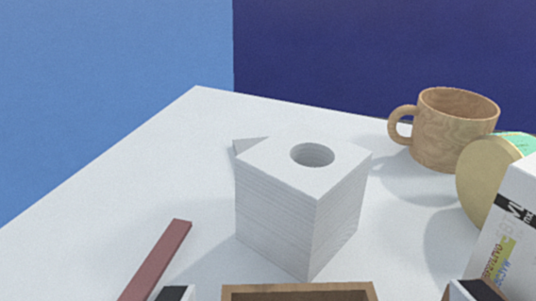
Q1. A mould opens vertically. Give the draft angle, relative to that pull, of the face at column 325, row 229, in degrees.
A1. 0

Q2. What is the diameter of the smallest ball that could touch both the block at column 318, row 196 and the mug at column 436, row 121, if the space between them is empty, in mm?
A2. 125

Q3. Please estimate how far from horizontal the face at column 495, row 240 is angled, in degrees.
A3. 90

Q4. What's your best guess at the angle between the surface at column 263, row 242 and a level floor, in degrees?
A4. 90

